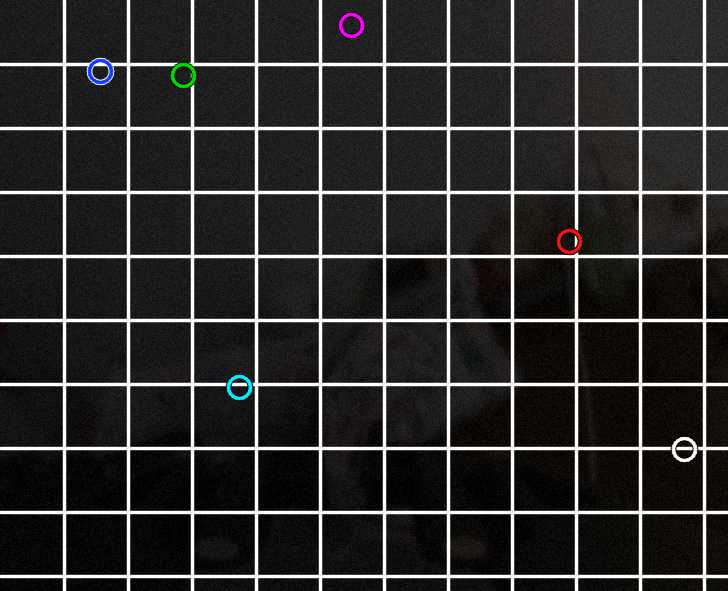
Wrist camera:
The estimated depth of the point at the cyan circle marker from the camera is 15.9 cm.
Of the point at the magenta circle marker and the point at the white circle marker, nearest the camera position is the point at the white circle marker.
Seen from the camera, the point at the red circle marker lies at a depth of 43.3 cm.
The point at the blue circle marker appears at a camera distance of 45.1 cm.
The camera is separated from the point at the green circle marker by 45.3 cm.
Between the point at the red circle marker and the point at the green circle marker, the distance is 50.3 cm.
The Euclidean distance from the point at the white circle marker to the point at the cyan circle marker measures 27.0 cm.
